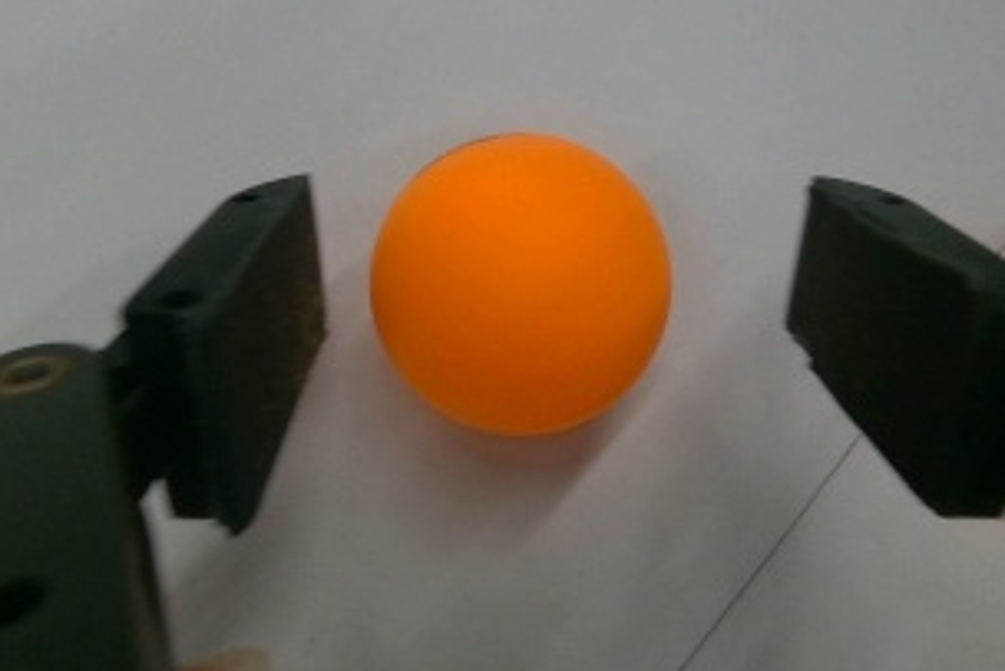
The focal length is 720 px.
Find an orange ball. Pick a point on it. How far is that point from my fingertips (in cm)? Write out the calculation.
Where the fingertips would meet: pixel (543, 257), depth ≈ 10.8 cm
Orange ball: pixel (520, 262), depth ≈ 8.1 cm
Ahead = object depth − fingertip depth = 8.1 − 10.8 = -2.7 cm
Right of the fingertips ≈ -0.4 cm
Down from the fingertips ≈ 0.2 cm
Straight-line distance = √(ahead² + right² + down²) = √((-2.7)² + (-0.4)² + 0.2²) = 2.7 cm
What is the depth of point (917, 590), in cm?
11.1
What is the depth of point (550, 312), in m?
0.08
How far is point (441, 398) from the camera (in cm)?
9.0
